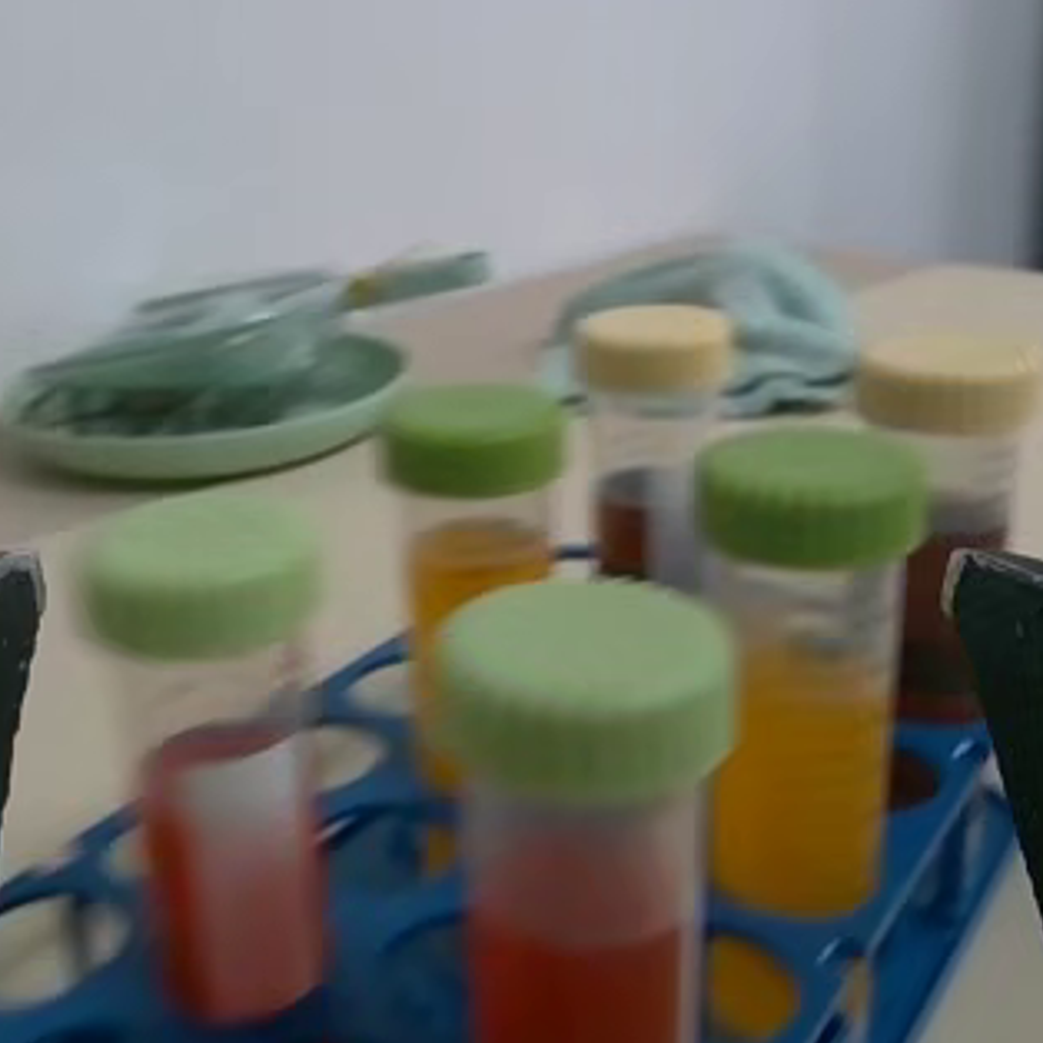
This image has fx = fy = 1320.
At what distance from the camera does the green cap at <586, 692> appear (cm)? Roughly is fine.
approx. 14 cm
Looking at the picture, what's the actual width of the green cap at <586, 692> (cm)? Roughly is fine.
approx. 3 cm
